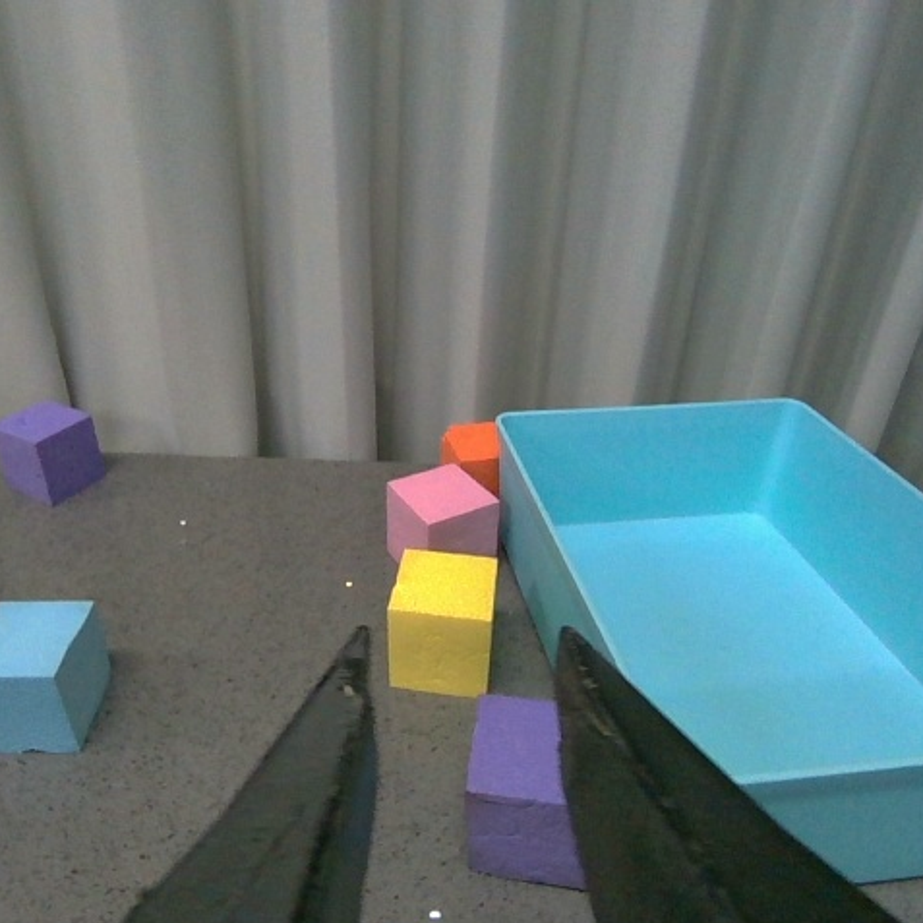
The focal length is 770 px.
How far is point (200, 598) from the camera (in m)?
0.54
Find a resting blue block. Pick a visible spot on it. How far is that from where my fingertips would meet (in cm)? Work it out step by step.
Where the fingertips would meet: at (444, 647), depth ~ 10.0 cm
Resting blue block: at (31, 672), depth ~ 39.4 cm
Forward = object depth - fingertip depth = 39.4 - 10.0 = 29.4 cm
Right of the fingertips ~ -18.9 cm
Down from the fingertips ~ 8.0 cm
Distance = sqrt(forward**2 + right**2 + down**2) = sqrt(29.4**2 + (-18.9)**2 + 8.0**2) = 35.9 cm
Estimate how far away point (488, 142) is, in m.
0.57
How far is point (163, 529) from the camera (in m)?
0.61
